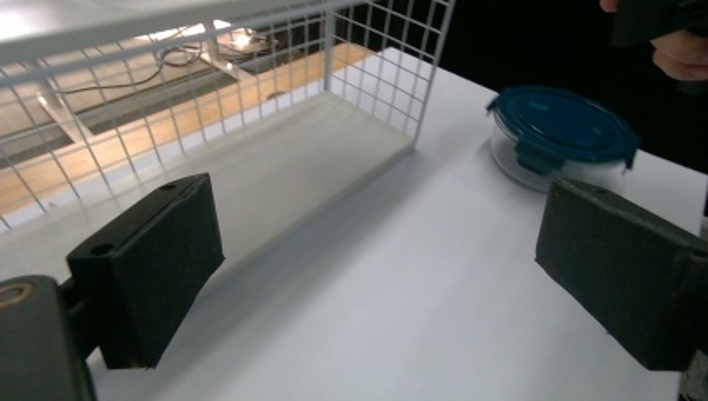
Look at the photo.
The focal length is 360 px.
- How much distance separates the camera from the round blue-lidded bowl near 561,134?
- 0.378 m from the camera.
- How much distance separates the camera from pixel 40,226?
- 0.293 m from the camera.
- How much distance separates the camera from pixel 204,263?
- 0.087 m from the camera.
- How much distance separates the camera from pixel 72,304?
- 0.061 m from the camera.
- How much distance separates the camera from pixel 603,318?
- 0.078 m from the camera.
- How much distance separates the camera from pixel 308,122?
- 0.437 m from the camera.
